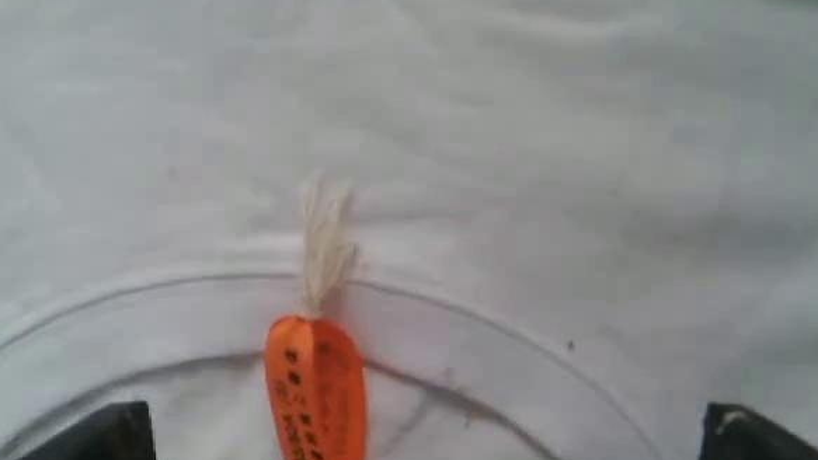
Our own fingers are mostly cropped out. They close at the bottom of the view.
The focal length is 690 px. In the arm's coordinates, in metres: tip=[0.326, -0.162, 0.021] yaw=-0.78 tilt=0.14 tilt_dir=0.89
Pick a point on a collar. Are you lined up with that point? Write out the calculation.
Collar: at (441, 344)
Where the gripper would land: (433, 378)
Offset right in the image: about 0.001 m
Offset up in the image: about 0.008 m
Image right, in the arm's axes = (cos(yaw), sin(yaw)) = (cos(-0.78), sin(-0.78)) = (0.711, -0.703)
Image up, in the arm's axes = (-sin(yaw), cos(yaw)) = (0.703, 0.711)
Move = offset right * image right + offset up * image up = 0.001 * (0.711, -0.703) + 0.008 * (0.703, 0.711) = (0.006, 0.005) m
Target = tip + move = (0.326, -0.162) + (0.006, 0.005) = (0.332, -0.157) m
Length of the move = sqrt(0.006^2 + 0.005^2) = 0.008 m
Lined up (within 0.02 m)? 0.008 < 0.02, so yes
